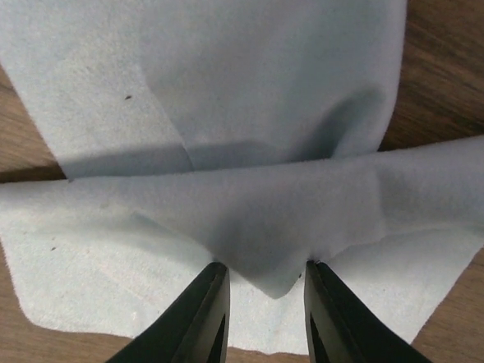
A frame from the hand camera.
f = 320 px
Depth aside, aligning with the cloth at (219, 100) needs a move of 0.4 inches to the left and 2.2 inches up.
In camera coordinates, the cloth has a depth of 2.8 inches.
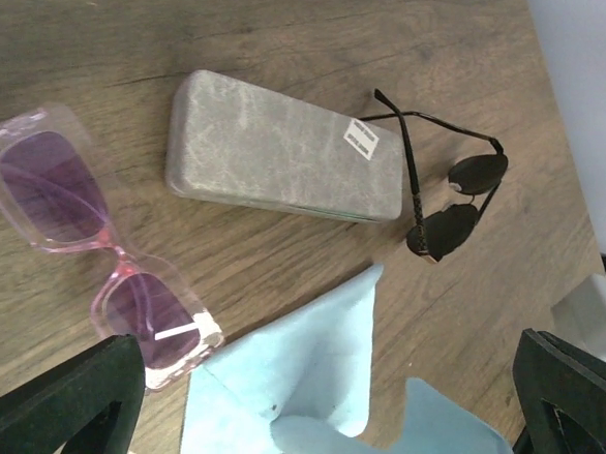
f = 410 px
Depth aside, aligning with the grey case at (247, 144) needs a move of 1.8 inches to the left and 0.4 inches up.
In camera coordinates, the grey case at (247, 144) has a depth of 8.9 inches.
